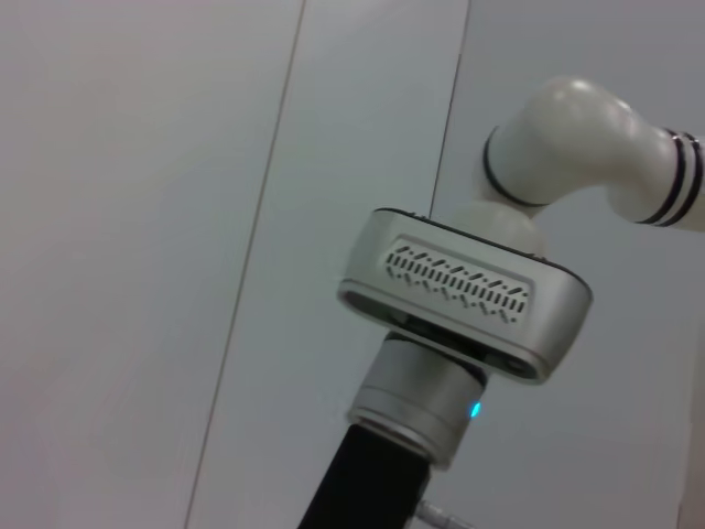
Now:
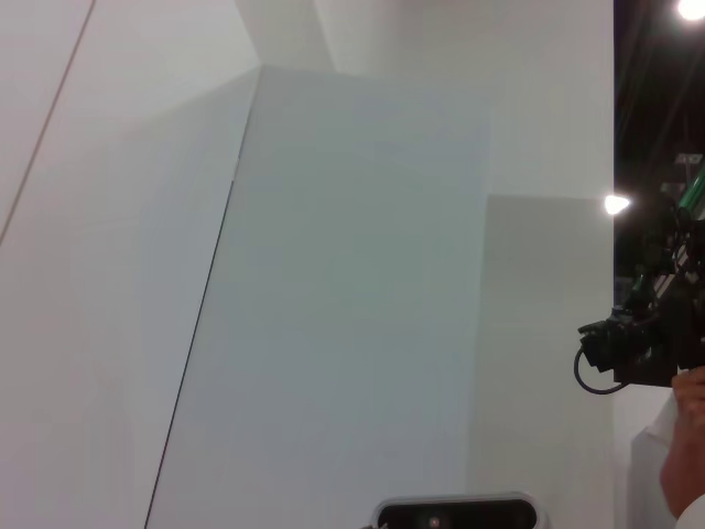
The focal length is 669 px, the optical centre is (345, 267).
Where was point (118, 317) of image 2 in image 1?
[369, 183]
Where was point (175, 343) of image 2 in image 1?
[417, 204]
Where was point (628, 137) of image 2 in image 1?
out of view
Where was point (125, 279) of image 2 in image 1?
[371, 151]
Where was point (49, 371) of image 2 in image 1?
[322, 226]
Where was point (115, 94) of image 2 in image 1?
out of view
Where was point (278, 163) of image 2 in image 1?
[502, 27]
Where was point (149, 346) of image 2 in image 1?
[396, 207]
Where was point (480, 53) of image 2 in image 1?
out of view
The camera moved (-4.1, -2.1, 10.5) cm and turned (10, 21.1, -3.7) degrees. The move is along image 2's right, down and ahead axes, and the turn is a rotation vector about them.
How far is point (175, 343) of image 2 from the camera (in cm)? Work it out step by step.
Same point in image 1: (417, 204)
Lens distortion: small
Without the rotation = (417, 204) rotated by (-10, -21.1, 3.7) degrees = (166, 319)
Parallax in y = 319 - 343 = -24 px
Pixels from centre = 319 - 267 = 52 px
Depth = (focal length × move down - pixels from centre × move ahead) / parallax = (669 × (-2.1) - 52 × 10.5) / (-24) = (-1404.9 - 546) / (-24) = -1950.9 / (-24) = 81.3 cm
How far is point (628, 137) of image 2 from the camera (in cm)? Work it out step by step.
Same point in image 1: out of view, so can't triangulate
Estimated depth ≈ 421.8 cm
